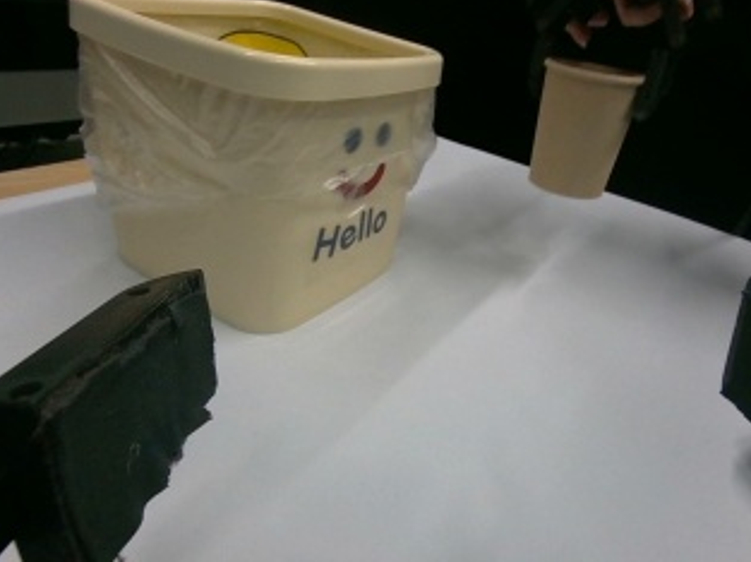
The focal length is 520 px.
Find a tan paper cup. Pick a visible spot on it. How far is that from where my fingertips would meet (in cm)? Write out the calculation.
Where the fingertips would meet: pixel (464, 308), depth ≈ 11.4 cm
Tan paper cup: pixel (586, 97), depth ≈ 31.5 cm
Ahead = object depth - fingertip depth = 31.5 - 11.4 = 20.1 cm
Right of the fingertips ≈ 9.1 cm
Down from the fingertips ≈ -11.5 cm
Straight-line distance = √(ahead² + right² + down²) = √(20.1² + 9.1² + (-11.5)²) = 24.9 cm
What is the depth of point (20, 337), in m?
0.250
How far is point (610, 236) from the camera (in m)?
0.513
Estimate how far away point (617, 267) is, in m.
0.452
